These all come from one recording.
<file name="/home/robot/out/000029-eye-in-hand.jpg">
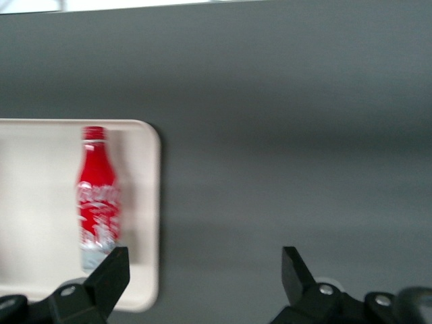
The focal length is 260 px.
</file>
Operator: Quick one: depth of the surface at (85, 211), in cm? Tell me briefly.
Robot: Close to 33.4 centimeters.
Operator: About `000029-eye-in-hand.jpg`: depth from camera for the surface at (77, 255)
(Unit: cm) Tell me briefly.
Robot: Estimated at 38.6 centimeters.
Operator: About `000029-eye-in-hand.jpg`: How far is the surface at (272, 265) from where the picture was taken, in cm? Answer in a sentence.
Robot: I'd estimate 35.7 centimeters.
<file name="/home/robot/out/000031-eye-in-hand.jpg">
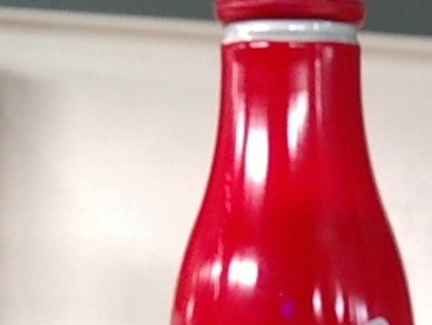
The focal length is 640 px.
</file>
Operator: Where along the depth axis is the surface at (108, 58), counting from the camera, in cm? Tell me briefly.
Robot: Maybe 32.7 centimeters.
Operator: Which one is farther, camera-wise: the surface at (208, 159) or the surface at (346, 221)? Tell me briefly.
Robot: The surface at (208, 159).
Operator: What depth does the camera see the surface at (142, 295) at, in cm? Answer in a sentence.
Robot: That's 31.0 centimeters.
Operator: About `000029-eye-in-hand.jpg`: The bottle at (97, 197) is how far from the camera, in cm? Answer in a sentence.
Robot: That's 33.7 centimeters.
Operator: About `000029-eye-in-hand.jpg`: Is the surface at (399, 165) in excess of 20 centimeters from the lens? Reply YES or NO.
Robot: YES
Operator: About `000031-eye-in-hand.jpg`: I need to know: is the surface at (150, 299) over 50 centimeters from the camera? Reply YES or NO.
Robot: NO
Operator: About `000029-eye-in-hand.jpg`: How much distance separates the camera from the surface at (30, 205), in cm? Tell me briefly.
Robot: 39.0 centimeters.
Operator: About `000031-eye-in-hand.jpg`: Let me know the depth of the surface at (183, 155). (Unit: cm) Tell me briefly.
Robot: Around 30.7 centimeters.
